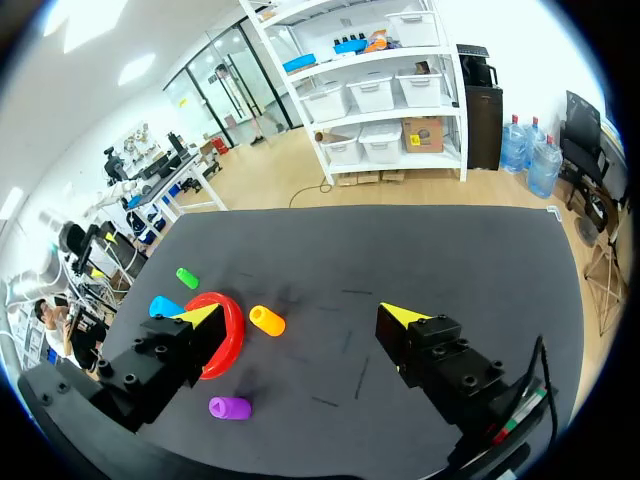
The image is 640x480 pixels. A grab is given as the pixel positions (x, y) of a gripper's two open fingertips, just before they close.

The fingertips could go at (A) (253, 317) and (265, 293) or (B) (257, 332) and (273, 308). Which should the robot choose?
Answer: B

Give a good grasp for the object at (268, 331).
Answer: [[260, 336], [279, 308]]

